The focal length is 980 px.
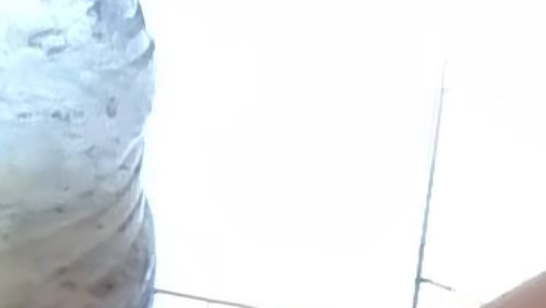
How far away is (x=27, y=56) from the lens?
1.593 ft

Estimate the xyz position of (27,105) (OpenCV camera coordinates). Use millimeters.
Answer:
(-126, -25, 496)

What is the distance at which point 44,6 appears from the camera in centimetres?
49.1

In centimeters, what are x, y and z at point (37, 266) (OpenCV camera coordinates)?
(-13.7, 6.5, 56.3)

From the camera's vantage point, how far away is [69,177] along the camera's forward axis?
540mm

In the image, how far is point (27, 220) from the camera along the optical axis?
1.770ft

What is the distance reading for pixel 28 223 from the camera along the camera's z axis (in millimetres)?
540

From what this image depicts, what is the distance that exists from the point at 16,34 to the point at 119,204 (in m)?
0.16

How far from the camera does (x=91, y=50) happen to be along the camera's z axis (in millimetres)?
519

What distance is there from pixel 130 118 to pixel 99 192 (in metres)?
0.05

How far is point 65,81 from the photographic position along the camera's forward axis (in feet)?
1.65

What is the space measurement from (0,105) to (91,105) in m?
0.05

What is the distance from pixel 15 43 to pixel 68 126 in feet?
0.19

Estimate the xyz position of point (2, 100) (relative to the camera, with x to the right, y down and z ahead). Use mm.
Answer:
(-137, -27, 488)

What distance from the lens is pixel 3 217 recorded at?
524 millimetres

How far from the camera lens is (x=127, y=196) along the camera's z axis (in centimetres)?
61.8
